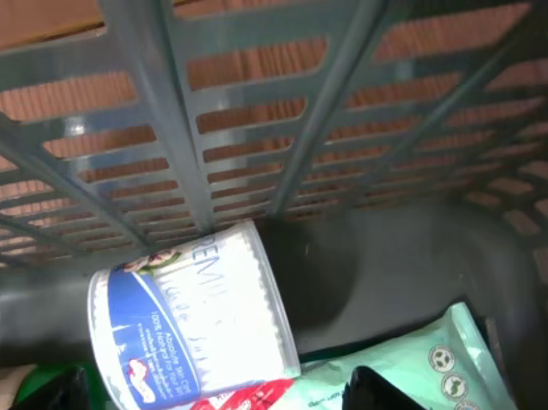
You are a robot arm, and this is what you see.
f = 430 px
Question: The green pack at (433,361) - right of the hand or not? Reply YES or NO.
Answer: YES

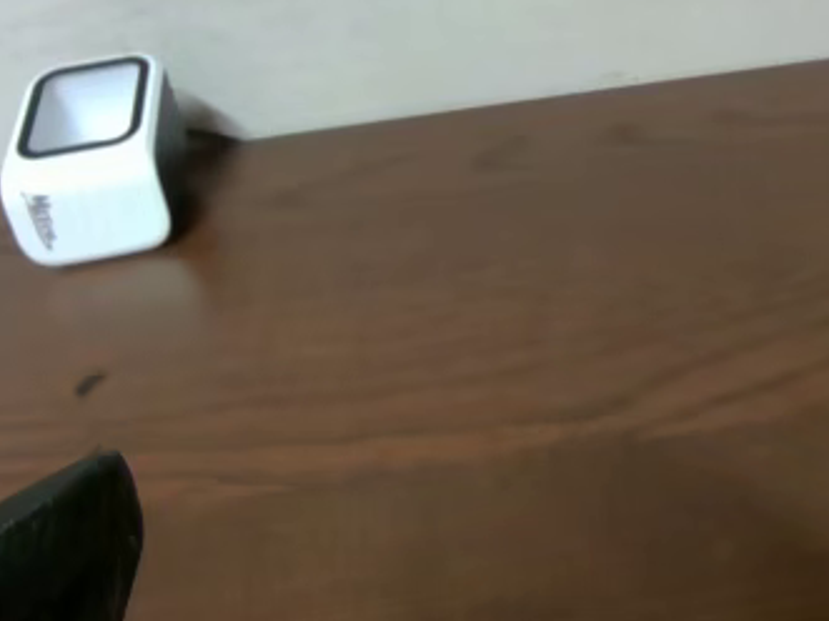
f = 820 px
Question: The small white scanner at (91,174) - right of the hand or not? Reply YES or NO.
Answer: NO

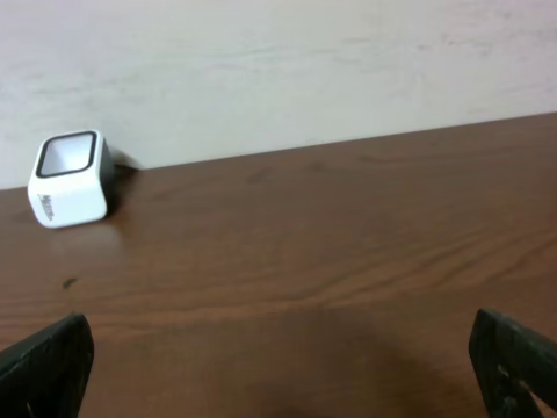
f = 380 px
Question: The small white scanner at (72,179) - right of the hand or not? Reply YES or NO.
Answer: NO

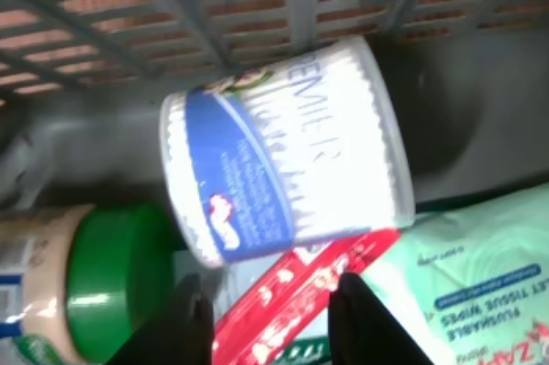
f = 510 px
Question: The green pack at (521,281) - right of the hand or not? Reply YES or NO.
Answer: YES

